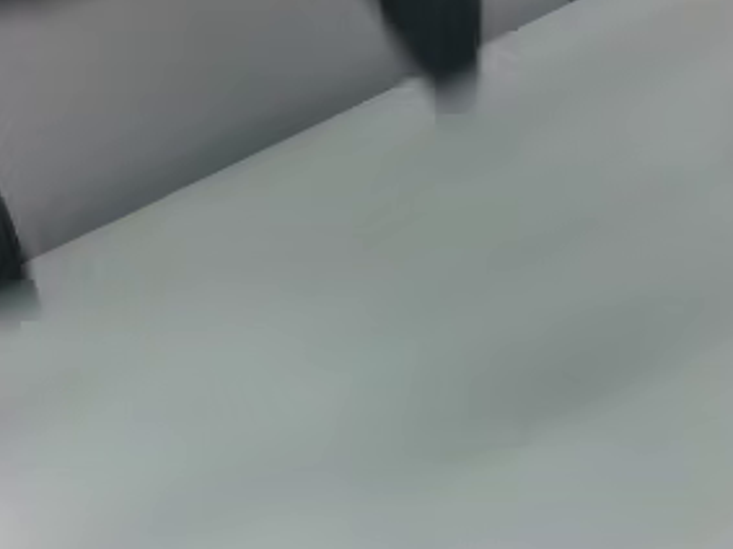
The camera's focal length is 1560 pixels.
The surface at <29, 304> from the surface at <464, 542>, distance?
31.9 centimetres
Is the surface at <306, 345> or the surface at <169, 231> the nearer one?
The closer one is the surface at <306, 345>.
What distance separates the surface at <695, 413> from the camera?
It's 49.4 centimetres away.
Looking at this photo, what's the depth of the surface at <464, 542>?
I'd estimate 48.6 centimetres.
